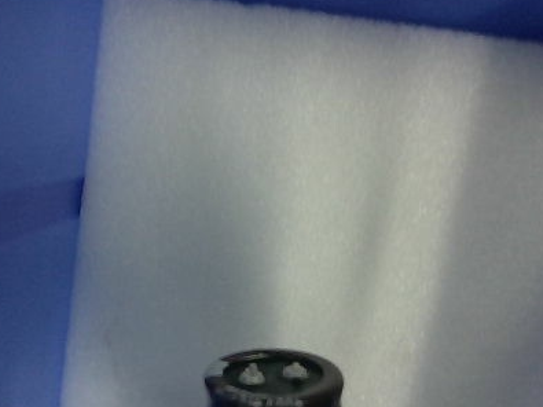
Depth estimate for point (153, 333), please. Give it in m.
0.211 m
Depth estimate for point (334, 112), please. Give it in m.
0.201 m
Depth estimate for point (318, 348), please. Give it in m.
0.210 m
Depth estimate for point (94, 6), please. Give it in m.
0.189 m
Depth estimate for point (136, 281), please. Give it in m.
0.209 m
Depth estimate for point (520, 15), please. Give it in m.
0.191 m
